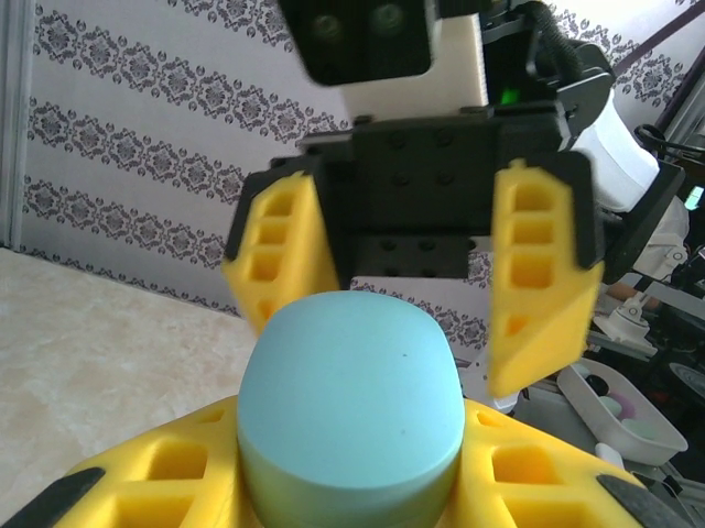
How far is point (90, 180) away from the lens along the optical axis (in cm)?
73.2

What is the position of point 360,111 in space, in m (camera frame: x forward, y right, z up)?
(0.163, 0.006, 0.059)

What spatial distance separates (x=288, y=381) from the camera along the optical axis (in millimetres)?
74

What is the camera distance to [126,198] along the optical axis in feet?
2.449

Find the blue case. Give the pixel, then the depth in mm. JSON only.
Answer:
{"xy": [350, 408], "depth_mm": 68}

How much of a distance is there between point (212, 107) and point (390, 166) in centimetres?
61.3

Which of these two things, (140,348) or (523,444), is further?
(140,348)

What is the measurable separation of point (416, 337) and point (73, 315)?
0.680 metres

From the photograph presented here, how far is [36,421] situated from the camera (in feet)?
1.518

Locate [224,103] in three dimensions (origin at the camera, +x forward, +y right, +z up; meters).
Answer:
(0.686, -0.192, 0.260)

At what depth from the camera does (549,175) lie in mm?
126

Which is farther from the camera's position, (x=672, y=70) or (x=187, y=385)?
(x=672, y=70)

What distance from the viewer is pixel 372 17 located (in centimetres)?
11.8

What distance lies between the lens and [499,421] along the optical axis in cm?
7.9

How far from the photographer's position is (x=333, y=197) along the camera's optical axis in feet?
0.559

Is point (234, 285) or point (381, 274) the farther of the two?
point (381, 274)

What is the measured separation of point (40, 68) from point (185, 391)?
541 millimetres

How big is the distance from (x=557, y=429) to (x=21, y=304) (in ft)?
2.992
